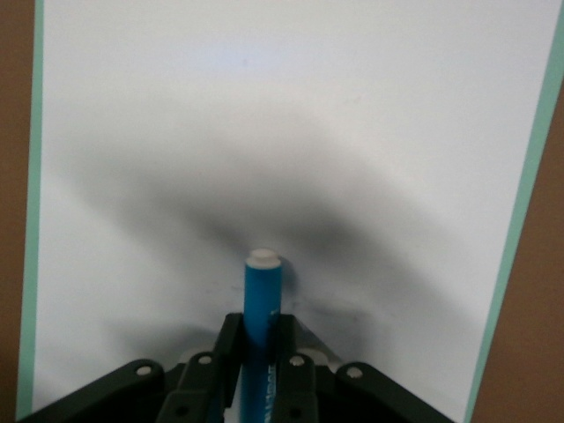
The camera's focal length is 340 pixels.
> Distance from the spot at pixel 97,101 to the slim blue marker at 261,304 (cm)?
~11.3 cm.
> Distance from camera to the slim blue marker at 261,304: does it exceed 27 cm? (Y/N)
N.
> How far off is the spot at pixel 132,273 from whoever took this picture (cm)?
~15.8 cm.
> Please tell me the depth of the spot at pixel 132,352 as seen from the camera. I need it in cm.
~16.4 cm.
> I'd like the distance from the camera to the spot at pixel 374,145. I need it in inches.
~5.8 in.
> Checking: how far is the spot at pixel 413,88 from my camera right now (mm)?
~143 mm.
